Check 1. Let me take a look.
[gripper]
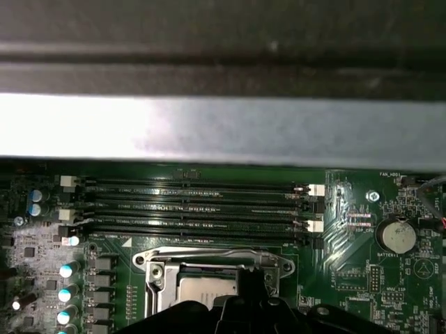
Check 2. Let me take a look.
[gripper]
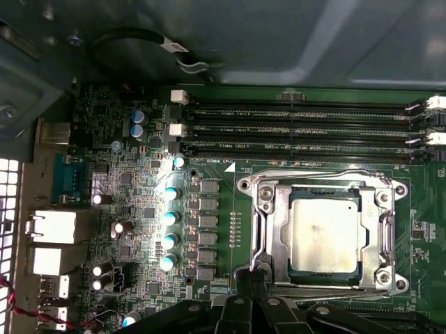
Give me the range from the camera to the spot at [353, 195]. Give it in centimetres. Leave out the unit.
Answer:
16.3
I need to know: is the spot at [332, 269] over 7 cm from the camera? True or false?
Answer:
true
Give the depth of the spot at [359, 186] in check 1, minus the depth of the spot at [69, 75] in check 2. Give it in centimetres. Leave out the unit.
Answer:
4.1
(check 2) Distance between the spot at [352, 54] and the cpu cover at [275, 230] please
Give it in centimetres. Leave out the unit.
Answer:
10.2
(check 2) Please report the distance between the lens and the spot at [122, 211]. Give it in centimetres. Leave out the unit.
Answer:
17.3
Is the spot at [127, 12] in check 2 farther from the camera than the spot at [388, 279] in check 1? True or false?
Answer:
false
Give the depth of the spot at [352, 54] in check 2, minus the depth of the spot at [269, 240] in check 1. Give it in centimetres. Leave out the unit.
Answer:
-3.8
